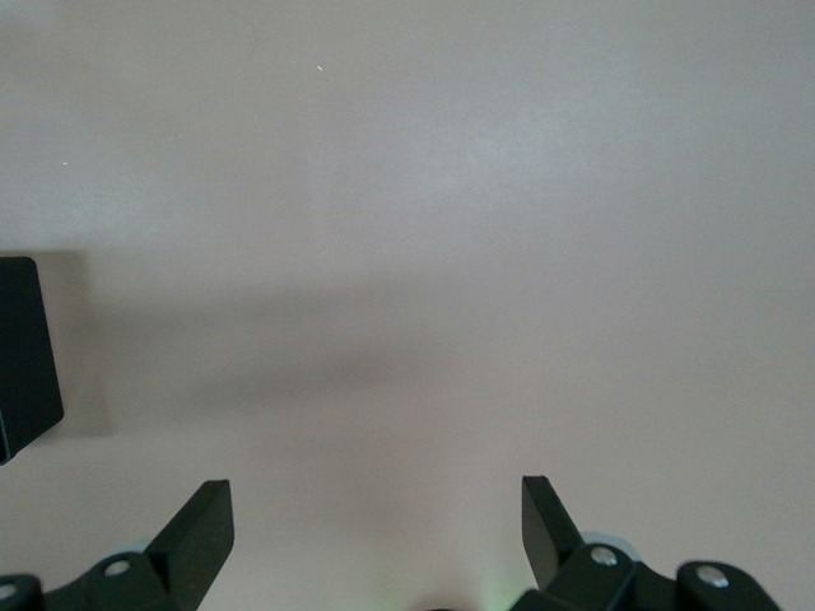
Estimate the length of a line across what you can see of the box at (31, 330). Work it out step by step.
True size: about 22.4 cm
Edges: (31, 260), (31, 442)
Apparent size = 442 - 260 = 182 px
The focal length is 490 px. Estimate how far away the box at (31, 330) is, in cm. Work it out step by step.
Distance = focal length * true size / apparent size = 490 * 22.4 / 182 = 60.3 cm
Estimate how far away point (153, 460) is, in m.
0.678
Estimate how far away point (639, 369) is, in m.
0.623
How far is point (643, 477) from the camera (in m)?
0.652
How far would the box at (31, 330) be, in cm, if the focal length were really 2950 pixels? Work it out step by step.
Distance = focal length * true size / apparent size = 2950 * 22.4 / 182 = 363.1 cm
